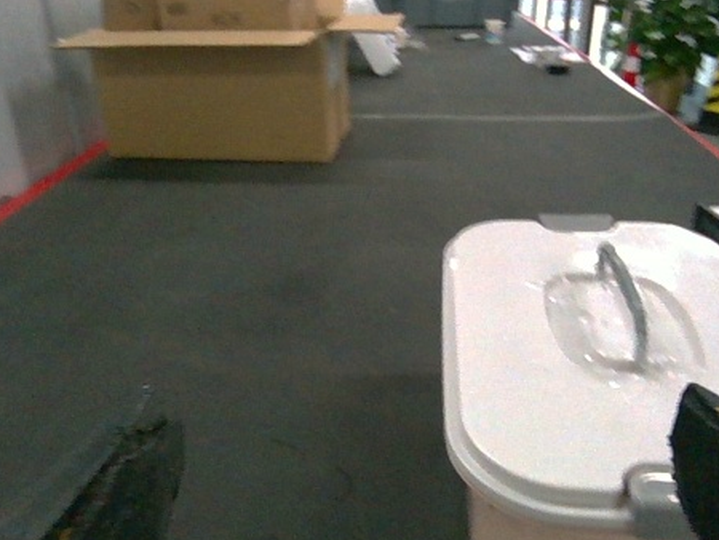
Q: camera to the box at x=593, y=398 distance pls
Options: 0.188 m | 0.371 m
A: 0.371 m
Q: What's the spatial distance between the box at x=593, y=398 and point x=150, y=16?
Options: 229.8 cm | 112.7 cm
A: 112.7 cm
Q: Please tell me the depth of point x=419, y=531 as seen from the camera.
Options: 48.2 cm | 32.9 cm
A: 48.2 cm
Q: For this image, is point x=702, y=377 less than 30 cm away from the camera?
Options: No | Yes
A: No
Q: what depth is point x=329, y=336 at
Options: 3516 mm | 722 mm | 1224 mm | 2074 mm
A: 722 mm
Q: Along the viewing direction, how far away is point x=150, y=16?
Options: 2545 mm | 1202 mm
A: 1202 mm
